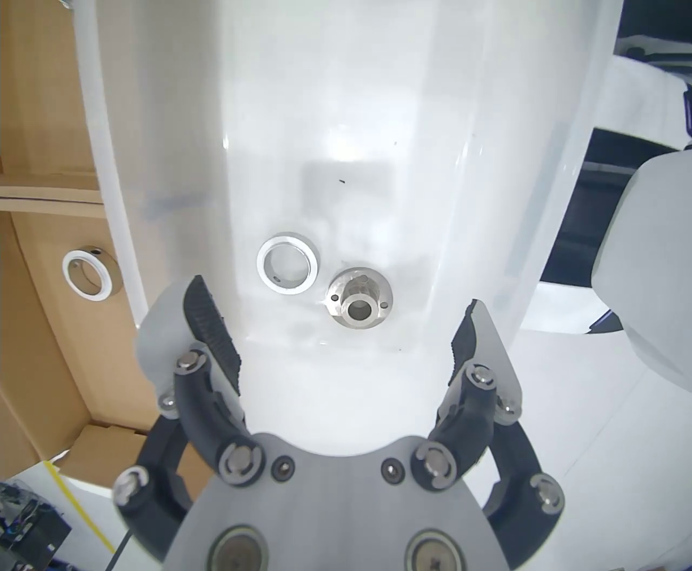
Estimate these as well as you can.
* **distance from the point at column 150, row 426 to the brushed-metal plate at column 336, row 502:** 380 mm.
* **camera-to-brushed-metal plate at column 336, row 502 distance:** 52 mm.
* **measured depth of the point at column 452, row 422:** 71 mm.
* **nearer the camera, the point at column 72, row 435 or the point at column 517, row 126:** The point at column 517, row 126.
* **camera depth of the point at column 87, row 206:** 141 mm.
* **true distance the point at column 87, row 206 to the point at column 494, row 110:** 262 mm.
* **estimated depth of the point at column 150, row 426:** 316 mm.
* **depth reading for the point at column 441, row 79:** 160 mm.
